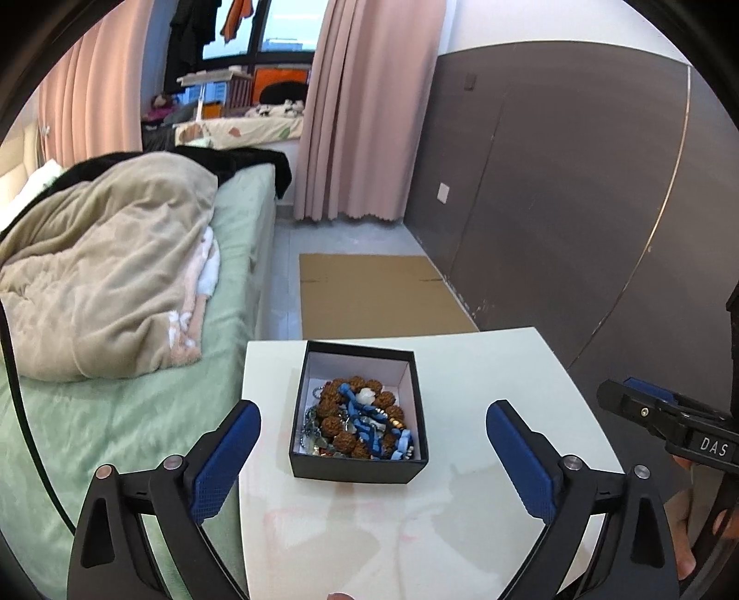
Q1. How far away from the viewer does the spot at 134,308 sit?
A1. 262 millimeters.

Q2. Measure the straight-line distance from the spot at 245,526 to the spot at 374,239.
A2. 1549 millimeters.

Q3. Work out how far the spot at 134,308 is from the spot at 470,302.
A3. 1156 millimeters.

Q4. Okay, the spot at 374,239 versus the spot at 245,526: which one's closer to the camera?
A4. The spot at 245,526.

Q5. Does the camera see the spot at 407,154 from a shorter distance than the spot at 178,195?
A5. No.

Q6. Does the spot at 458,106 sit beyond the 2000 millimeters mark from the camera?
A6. No.

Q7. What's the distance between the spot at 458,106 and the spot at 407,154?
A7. 437 millimeters.

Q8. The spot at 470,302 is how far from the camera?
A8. 1167 millimeters.

